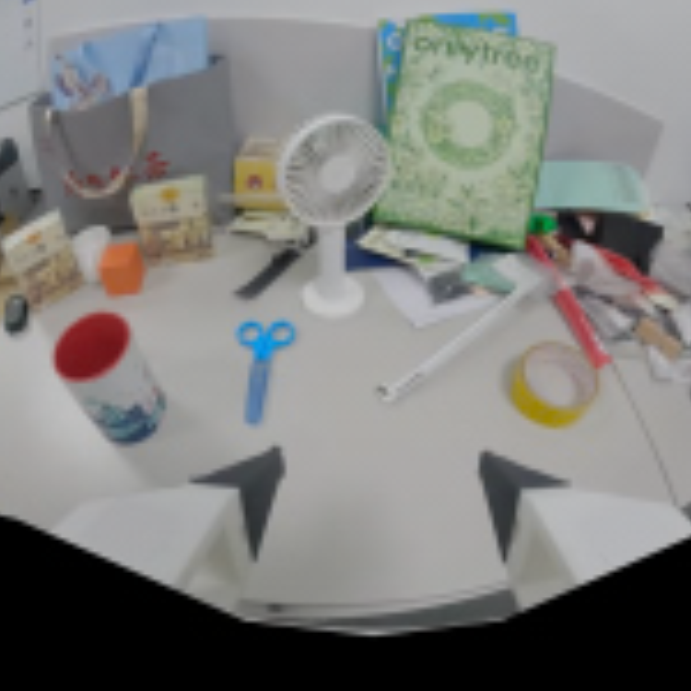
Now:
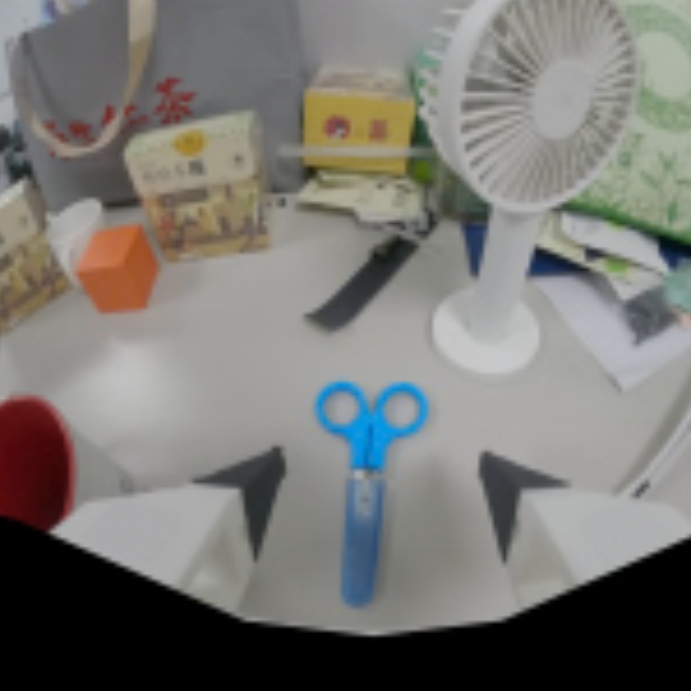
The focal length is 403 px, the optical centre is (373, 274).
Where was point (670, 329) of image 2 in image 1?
[464, 296]
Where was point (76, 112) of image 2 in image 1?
[92, 169]
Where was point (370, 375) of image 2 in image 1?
[266, 318]
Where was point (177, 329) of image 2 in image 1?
[160, 302]
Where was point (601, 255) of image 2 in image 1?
[415, 253]
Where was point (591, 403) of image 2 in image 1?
[392, 333]
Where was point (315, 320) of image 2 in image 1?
[238, 293]
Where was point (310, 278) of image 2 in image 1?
[238, 273]
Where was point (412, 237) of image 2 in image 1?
[298, 248]
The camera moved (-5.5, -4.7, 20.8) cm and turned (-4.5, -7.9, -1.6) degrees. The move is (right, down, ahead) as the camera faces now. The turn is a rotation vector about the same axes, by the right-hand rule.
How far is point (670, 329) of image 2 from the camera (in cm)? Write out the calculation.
Match in image 1: (464, 296)
Lens distortion: too large to triangulate
Depth ≈ 24.3 cm
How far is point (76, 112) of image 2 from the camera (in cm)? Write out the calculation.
Match in image 1: (92, 169)
Lens distortion: too large to triangulate
Depth ≈ 25.1 cm
